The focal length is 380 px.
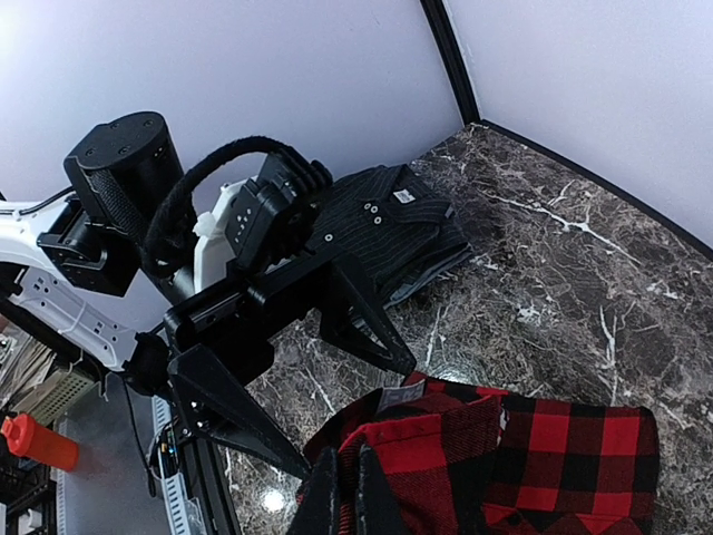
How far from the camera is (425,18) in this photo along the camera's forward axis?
0.613 metres

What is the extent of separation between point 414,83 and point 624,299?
21.39 inches

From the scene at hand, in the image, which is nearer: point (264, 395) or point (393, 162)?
point (264, 395)

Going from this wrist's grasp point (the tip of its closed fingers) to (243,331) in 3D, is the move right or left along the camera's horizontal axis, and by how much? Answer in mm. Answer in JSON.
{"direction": "left", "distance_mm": 60}

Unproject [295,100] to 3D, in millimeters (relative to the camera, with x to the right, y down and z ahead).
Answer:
(-88, -289, 615)

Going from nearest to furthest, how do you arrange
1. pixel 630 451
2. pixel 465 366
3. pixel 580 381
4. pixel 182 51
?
pixel 630 451, pixel 580 381, pixel 465 366, pixel 182 51

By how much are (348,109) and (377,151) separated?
10.9cm

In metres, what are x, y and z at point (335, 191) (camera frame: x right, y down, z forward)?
(-0.018, -0.132, 0.649)

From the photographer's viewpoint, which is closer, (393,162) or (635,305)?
(635,305)

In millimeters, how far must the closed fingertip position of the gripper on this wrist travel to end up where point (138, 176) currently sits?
174

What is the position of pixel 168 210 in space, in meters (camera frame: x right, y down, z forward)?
(-0.097, -0.032, 0.192)

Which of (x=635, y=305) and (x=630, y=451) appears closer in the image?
(x=630, y=451)

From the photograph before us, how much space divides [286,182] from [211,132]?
524 millimetres

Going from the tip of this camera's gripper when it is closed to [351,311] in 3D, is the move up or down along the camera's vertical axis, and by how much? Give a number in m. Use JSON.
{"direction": "up", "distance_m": 0.025}

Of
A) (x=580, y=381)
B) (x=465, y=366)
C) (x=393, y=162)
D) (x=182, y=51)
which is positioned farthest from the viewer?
(x=393, y=162)

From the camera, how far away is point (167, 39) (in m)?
0.470

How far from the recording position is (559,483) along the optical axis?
0.292 meters

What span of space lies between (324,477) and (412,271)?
0.441 metres

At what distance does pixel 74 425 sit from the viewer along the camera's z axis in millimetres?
681

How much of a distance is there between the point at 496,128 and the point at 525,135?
0.062 metres

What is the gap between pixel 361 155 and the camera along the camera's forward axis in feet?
2.381

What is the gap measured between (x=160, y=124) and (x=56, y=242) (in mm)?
136

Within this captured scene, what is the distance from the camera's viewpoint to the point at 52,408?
695mm

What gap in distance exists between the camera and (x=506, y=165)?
604 mm

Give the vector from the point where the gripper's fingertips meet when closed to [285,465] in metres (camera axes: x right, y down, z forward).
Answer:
(-0.028, 0.038, 0.063)

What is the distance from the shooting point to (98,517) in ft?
1.606

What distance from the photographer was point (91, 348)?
17.29 inches
